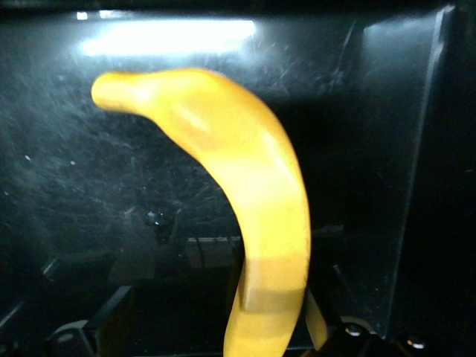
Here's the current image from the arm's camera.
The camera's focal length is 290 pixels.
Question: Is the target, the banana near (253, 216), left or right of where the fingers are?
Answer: Right

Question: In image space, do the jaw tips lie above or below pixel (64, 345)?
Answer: Above

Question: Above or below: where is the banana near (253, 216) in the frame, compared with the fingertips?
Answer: Above

